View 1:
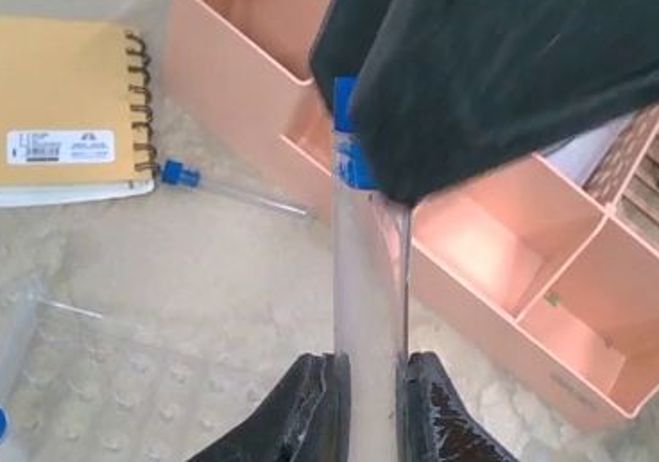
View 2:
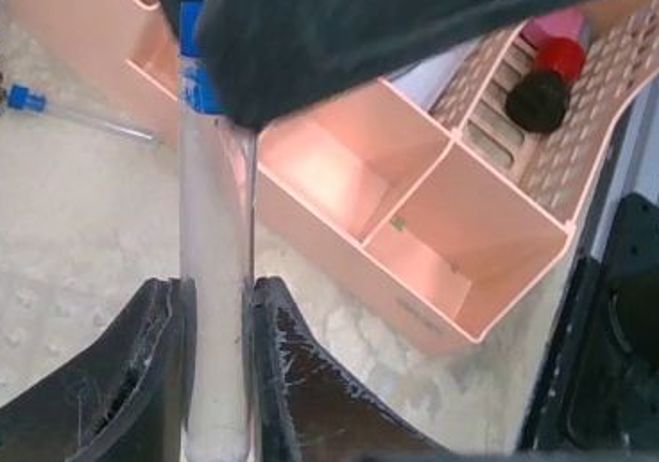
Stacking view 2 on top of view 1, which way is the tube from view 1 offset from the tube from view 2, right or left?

right

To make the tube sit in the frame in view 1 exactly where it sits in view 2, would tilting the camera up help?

no

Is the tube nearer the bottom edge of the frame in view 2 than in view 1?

no

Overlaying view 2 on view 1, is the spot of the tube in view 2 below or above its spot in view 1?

above

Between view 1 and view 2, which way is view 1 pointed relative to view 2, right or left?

left

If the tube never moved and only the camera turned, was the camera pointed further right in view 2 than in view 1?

yes

